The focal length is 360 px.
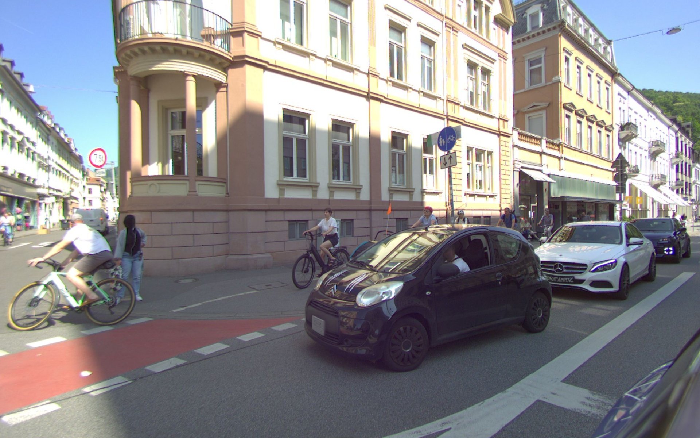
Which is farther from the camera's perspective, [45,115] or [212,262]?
[45,115]

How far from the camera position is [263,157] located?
10.6m

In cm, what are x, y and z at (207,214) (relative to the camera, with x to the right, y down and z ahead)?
(-372, -1, 976)

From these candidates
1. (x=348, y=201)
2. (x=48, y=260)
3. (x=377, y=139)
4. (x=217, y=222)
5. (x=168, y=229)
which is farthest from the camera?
(x=377, y=139)

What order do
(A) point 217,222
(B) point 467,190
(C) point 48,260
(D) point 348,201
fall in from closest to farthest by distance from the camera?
1. (C) point 48,260
2. (A) point 217,222
3. (D) point 348,201
4. (B) point 467,190

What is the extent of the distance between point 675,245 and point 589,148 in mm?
20953

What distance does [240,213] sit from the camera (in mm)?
10258

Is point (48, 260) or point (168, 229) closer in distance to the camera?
point (48, 260)

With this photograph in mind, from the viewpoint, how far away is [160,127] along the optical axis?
10.8m

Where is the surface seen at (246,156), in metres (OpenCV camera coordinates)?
(-2.82, -1.59, 10.28)

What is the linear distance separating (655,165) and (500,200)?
131 ft

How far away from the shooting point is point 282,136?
1127cm

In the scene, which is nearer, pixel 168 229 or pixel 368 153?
pixel 168 229

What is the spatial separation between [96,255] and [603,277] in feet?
28.3

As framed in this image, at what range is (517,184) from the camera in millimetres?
20966

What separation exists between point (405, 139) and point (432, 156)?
189 centimetres

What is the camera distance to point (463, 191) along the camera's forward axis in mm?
17336

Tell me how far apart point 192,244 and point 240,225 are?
4.49ft

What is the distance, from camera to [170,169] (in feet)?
36.1

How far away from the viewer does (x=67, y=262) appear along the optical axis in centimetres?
578

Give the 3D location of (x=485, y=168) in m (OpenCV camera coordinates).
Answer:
(7.42, -2.36, 19.11)

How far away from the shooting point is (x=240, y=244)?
10273 millimetres

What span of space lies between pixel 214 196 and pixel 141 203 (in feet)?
5.94
